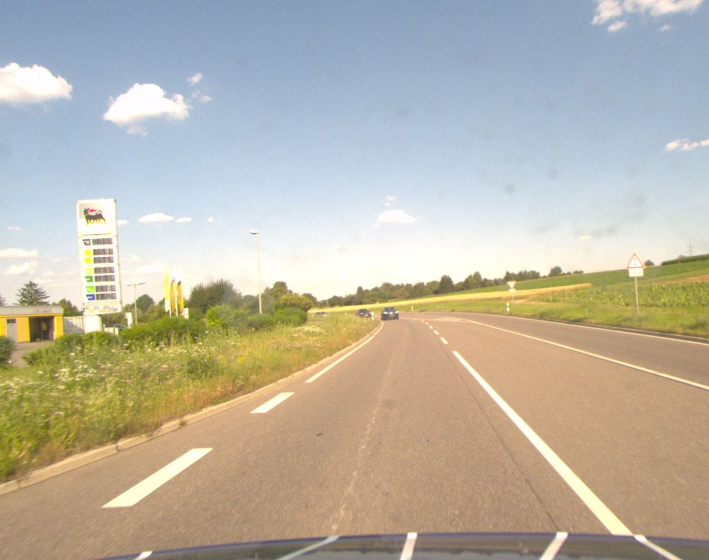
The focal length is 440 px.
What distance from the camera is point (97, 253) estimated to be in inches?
822

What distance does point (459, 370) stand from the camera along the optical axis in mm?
10240

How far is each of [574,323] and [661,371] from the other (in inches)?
588

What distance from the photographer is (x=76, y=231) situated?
68.9 feet

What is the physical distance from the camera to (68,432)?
17.4 ft

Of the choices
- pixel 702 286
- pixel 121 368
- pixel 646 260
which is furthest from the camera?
pixel 702 286

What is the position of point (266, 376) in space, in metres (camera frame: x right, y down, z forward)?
(-1.78, 2.08, 9.66)

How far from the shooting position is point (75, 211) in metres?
21.1

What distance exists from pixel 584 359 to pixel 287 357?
8.41m

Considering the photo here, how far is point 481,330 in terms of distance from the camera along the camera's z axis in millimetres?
23417

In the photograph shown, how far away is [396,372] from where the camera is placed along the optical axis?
429 inches

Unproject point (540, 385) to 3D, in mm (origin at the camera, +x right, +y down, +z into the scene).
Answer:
(3567, 2004, 7881)

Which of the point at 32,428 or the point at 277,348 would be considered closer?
the point at 32,428

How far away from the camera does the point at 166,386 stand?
25.8ft

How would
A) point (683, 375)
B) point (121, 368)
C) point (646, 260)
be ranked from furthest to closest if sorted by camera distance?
1. point (646, 260)
2. point (121, 368)
3. point (683, 375)

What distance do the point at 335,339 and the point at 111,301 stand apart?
9701 millimetres

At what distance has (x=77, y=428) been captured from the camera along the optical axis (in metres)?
6.00

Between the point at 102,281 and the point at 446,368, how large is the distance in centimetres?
1650

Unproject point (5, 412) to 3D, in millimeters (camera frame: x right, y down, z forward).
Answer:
(-3601, 1419, 5121)

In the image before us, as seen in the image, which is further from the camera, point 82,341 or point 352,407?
point 82,341

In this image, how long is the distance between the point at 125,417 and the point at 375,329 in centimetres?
2472

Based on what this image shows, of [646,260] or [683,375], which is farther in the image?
[646,260]

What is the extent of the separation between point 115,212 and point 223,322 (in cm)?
1022
